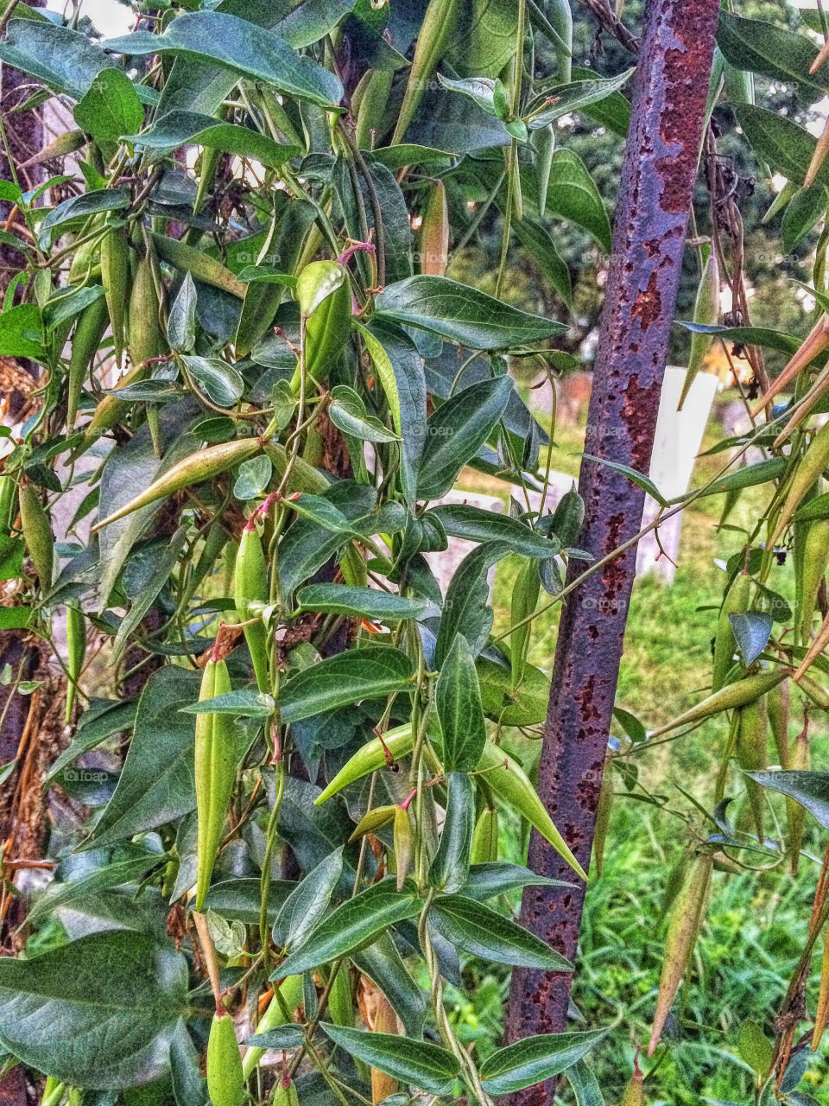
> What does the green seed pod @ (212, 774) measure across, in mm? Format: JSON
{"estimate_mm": 9}
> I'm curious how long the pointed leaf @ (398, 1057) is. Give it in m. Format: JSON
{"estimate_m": 0.034}
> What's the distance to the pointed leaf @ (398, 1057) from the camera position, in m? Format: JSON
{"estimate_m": 0.331}
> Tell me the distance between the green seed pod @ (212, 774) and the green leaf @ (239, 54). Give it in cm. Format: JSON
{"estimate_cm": 17.4}
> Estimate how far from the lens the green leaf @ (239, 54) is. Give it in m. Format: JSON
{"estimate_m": 0.329}
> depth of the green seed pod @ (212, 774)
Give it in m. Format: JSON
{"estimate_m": 0.338}
